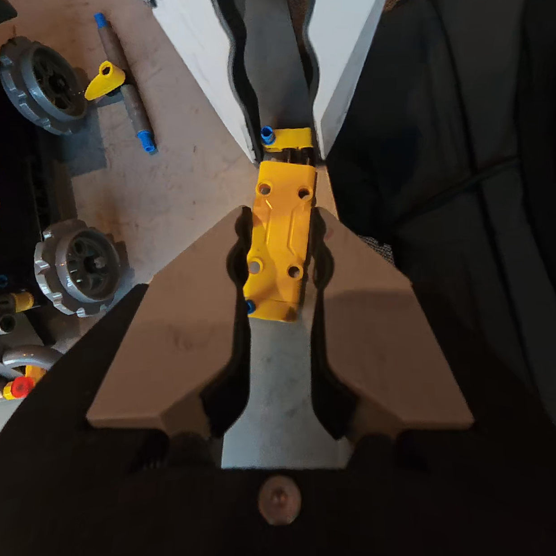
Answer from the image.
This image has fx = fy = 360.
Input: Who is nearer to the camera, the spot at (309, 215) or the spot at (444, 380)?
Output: spot at (444, 380)
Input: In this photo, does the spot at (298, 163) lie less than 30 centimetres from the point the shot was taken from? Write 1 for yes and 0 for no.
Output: 1
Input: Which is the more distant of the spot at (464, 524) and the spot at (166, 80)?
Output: spot at (166, 80)
